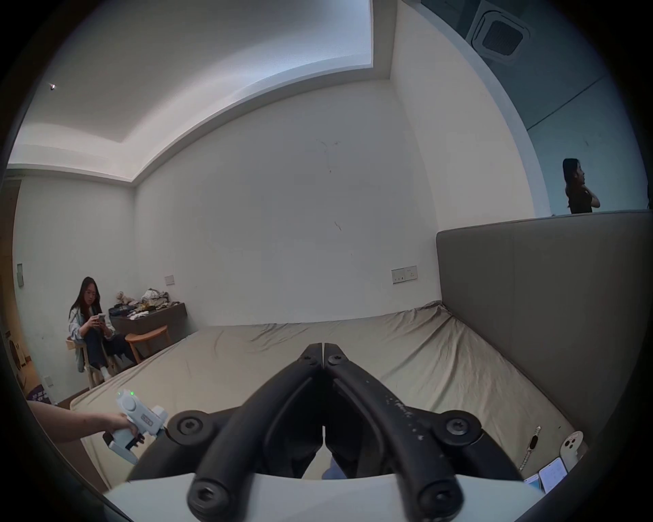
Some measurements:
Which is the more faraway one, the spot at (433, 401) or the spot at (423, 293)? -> The spot at (423, 293), by depth.
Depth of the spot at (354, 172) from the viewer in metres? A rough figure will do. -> Roughly 1.2 m.
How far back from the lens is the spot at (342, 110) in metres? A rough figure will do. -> The depth is 1.2 m.
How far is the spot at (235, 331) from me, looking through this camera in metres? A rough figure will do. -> The depth is 1.3 m.
